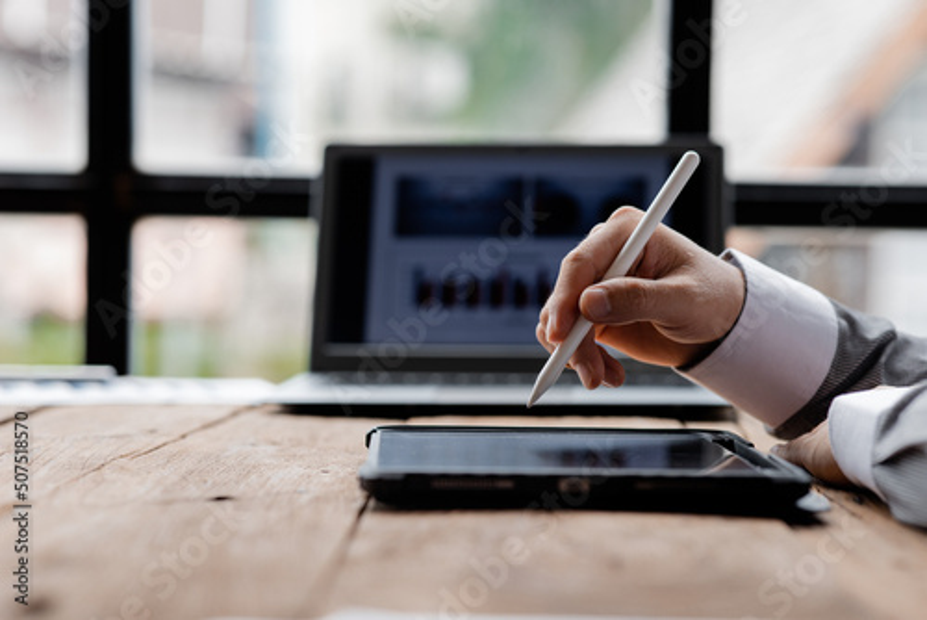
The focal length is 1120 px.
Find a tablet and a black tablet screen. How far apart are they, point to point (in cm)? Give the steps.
Tablet: pixel (575, 470), depth ≈ 52.5 cm
Black tablet screen: pixel (557, 452), depth ≈ 57.0 cm
Difference across the image ≈ 0.6 cm
Depth difference = 57.0 - 52.5 = 4.5 cm
Straight-line distance = sqrt(difference across the image^2 + depth difference^2) = sqrt(0.6^2 + 4.5^2) = 4.5 cm
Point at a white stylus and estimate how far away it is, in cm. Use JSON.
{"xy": [618, 270], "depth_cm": 61.8}
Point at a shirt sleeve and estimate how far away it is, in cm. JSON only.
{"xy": [772, 346], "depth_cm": 67.6}
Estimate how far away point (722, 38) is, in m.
1.248
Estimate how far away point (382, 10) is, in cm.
130.9
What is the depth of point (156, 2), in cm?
132.5
